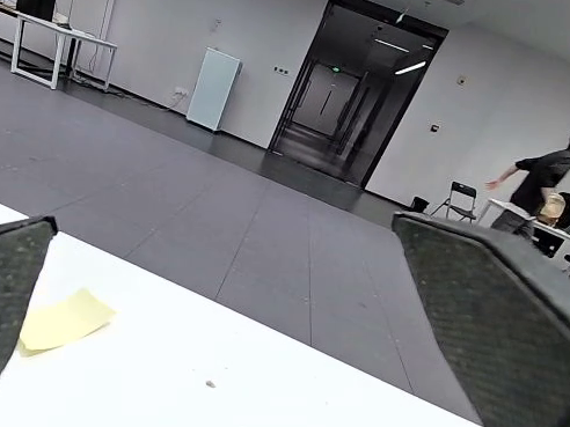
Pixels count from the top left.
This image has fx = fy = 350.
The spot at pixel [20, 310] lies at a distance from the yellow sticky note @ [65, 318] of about 12.0 inches.
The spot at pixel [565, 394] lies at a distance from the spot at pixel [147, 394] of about 12.7 inches.
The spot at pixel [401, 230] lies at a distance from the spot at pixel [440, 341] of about 1.1 inches.
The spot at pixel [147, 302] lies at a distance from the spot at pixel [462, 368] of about 15.1 inches.
